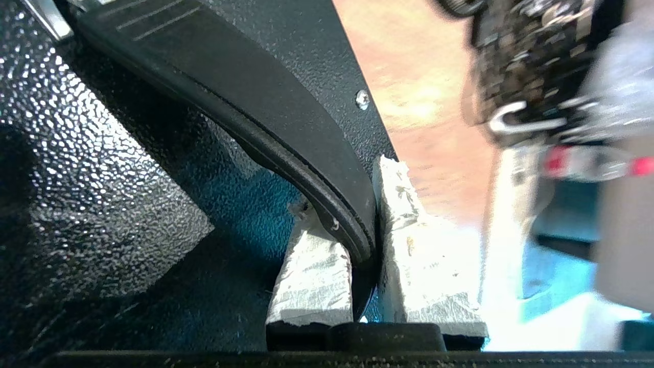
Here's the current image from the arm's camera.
### What distance separates the spot at <559, 214> from the camera?
832 mm.

### Which of the two, the spot at <591, 93> or the spot at <524, 185>, is further from the camera?
The spot at <524, 185>.

### Checking: how far is the spot at <638, 158> from my camera right now?
615 mm.

### I want to know how far the spot at <638, 158> is from the spot at <591, 93>.
175 mm.

